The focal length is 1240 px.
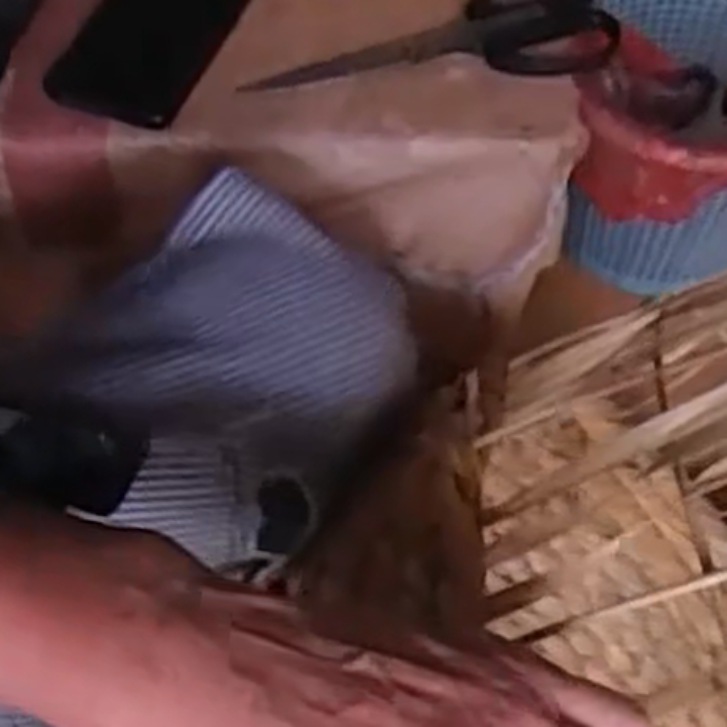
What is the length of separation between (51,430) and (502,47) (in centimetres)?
39.4

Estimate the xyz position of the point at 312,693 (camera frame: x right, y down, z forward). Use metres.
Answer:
(-0.014, 0.086, 0.321)

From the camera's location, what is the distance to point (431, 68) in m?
0.669

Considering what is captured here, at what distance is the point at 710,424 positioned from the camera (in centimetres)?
76.3

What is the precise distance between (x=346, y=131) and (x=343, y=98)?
0.020 meters

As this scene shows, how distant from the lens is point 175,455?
48.2 cm

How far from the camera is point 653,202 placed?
38.02 inches

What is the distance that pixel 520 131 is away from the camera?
643 millimetres

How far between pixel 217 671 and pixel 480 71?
429 mm

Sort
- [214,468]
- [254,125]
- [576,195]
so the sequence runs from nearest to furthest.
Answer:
1. [214,468]
2. [254,125]
3. [576,195]

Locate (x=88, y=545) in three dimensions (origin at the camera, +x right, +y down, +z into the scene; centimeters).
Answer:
(-7.7, 5.1, 33.9)

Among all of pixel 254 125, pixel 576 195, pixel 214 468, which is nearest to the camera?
pixel 214 468

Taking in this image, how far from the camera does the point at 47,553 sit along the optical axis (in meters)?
0.331

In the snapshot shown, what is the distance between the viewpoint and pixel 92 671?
0.317 metres

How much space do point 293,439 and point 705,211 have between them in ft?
1.813

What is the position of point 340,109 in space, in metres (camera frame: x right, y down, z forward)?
(-0.013, -0.133, 0.657)

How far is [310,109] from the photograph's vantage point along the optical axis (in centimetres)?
65.6

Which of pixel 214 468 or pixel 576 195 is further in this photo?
pixel 576 195

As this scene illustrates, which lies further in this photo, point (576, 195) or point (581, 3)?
point (576, 195)

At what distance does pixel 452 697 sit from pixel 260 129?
39.0cm

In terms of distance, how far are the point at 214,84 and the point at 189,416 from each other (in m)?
0.243

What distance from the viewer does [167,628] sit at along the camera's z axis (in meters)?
0.323
